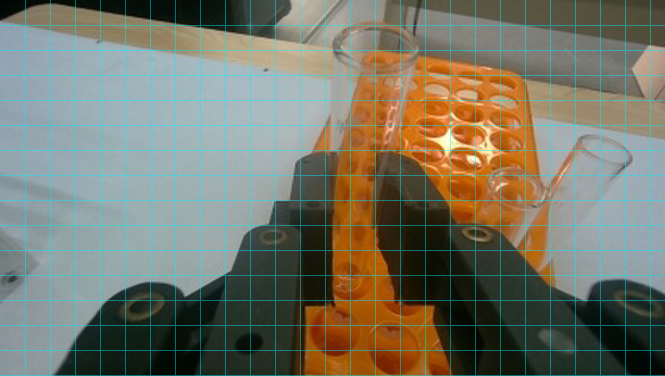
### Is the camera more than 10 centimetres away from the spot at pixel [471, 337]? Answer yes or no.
no

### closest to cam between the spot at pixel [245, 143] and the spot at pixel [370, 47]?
For the spot at pixel [245, 143] versus the spot at pixel [370, 47], closer to the camera is the spot at pixel [370, 47].

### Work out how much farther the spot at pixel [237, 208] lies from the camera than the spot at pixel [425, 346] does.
From the viewpoint, the spot at pixel [237, 208] is farther than the spot at pixel [425, 346] by approximately 10.1 centimetres.

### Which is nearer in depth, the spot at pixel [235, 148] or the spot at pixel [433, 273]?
Between the spot at pixel [235, 148] and the spot at pixel [433, 273], the one closer to the camera is the spot at pixel [433, 273].

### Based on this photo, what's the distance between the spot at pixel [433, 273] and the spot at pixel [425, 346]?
The distance separating the spot at pixel [433, 273] and the spot at pixel [425, 346] is roughly 6.4 centimetres.

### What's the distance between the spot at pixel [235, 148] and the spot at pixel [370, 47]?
The 3D distance between the spot at pixel [235, 148] and the spot at pixel [370, 47] comes to 21.0 centimetres.

